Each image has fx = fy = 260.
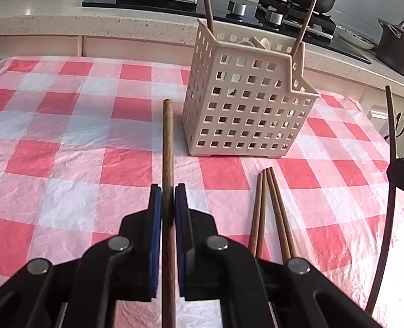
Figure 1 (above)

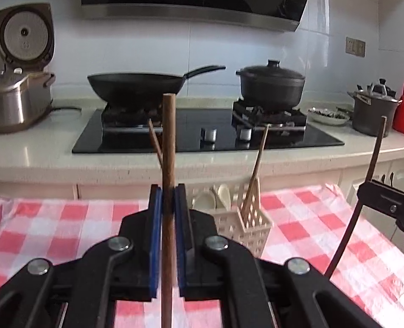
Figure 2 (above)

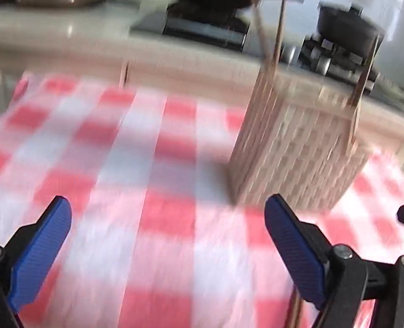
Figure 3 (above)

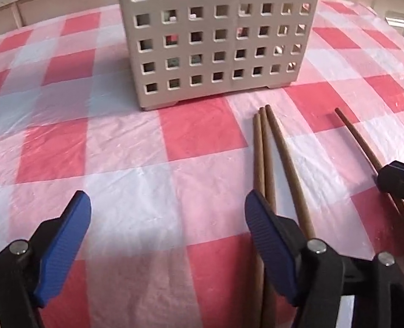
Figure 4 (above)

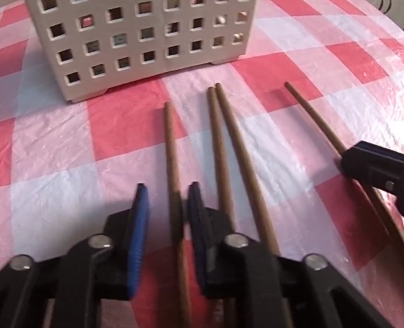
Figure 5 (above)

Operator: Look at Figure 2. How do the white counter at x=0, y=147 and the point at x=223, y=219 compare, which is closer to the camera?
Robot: the point at x=223, y=219
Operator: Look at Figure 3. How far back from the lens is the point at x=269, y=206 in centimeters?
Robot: about 12.1cm
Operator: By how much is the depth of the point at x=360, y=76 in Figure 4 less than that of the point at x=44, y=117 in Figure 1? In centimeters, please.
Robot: 6.2cm
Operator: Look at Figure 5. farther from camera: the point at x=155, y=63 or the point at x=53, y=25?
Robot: the point at x=155, y=63
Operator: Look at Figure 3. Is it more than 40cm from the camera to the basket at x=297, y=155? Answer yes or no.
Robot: no
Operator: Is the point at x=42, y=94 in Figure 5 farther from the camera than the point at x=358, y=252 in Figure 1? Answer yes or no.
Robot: no
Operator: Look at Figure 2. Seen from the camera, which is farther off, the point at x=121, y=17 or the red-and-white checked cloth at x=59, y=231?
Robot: the point at x=121, y=17
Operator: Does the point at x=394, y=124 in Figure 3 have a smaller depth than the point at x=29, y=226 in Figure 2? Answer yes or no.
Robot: no
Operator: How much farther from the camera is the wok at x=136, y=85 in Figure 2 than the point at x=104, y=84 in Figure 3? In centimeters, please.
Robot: 19.1cm
